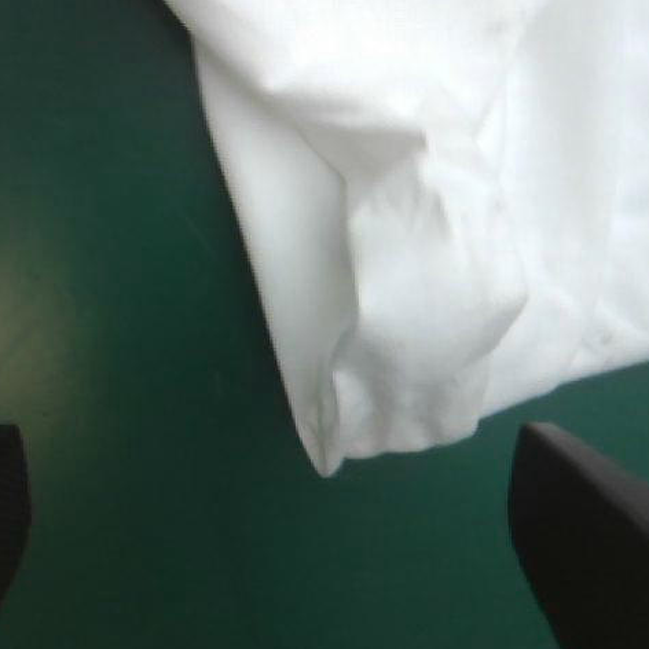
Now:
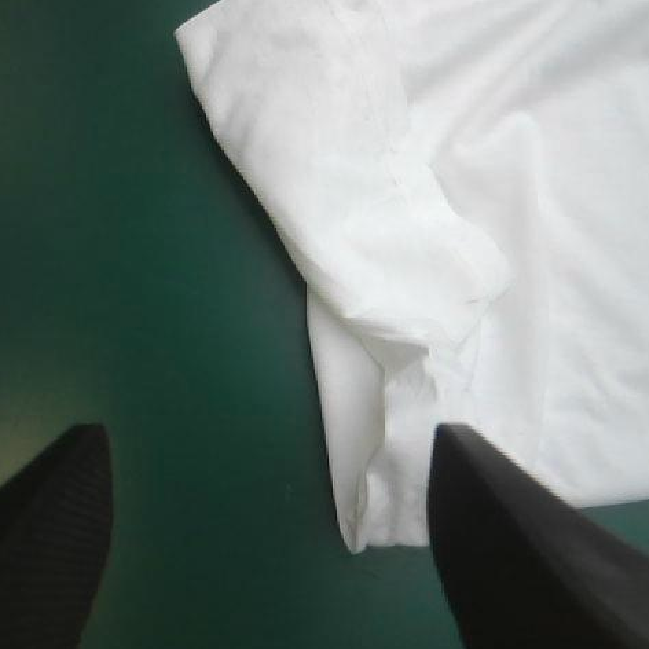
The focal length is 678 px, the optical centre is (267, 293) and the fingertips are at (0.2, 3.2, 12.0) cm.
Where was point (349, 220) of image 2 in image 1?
out of view
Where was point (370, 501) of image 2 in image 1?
[343, 412]
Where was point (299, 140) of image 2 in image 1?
out of view
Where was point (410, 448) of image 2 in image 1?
[404, 331]
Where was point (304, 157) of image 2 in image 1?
out of view
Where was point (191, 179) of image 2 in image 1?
out of view
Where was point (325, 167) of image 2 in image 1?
out of view
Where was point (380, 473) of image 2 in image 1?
[355, 370]
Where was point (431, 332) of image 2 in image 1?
[426, 101]
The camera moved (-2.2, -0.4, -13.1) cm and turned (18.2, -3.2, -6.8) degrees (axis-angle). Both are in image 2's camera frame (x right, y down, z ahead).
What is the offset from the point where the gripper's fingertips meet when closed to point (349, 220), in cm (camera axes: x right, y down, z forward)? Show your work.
Match in image 1: out of view, so can't triangulate
Estimated depth: about 31.4 cm
Right of the camera = (x - centre x) * depth / focal length = (349 - 267) * 31.4 / 678 = 3.8 cm
Down from the camera = (y - centre y) * depth / focal length = (220 - 293) * 31.4 / 678 = -3.4 cm
Offset = (right, down, depth) - fingertips = (3.8, -3.4, 31.4) - (0.2, 3.2, 12.0) = (3.6, -6.6, 19.4) cm
Is that point where the fingertips would close? no
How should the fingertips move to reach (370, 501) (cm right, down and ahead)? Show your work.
Match in image 1: (343, 412)
Lens distortion: small
Without the rotation = (343, 412) rotated by (-18.2, 3.2, 6.8) degrees = (363, 670)
Shift in y = 670 - 501 = 169 px
Pixels from centre = 670 - 293 = 377 px
Depth = (focal length * move down - pixels from centre * move ahead) / shift = (678 * (-0.4) - 377 * (-13.1)) / 169 = (-271.2 - (-4938.7)) / 169 = 4667.5 / 169 = 27.6 cm
Right of the camera = (x - centre x) * depth / focal length = (370 - 267) * 27.6 / 678 = 4.2 cm
Down from the camera = (y - centre y) * depth / focal length = (501 - 293) * 27.6 / 678 = 8.5 cm
Offset = (right, down, depth) - fingertips = (4.2, 8.5, 27.6) - (0.2, 3.2, 12.0) = (4.0, 5.3, 15.6) cm
Is that point where the fingertips would close? no
